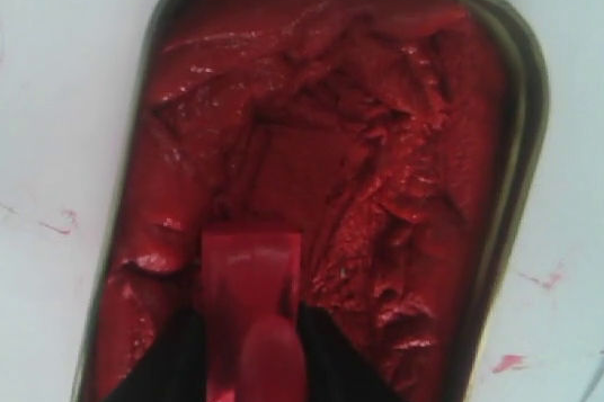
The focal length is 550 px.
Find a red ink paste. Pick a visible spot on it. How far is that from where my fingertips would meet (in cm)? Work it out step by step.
Where the fingertips would meet: pixel (249, 348), depth ≈ 12.0 cm
Red ink paste: pixel (327, 103), depth ≈ 12.7 cm
Forward = object depth − fingertip depth = 12.7 − 12.0 = 0.7 cm
Right of the fingertips ≈ 1.8 cm
Down from the fingertips ≈ -5.4 cm
Straight-line distance = √(forward² + right² + down²) = √(0.7² + 1.8² + (-5.4)²) = 5.7 cm
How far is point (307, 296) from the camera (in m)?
0.131
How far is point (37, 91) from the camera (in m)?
0.136
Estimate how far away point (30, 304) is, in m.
0.144
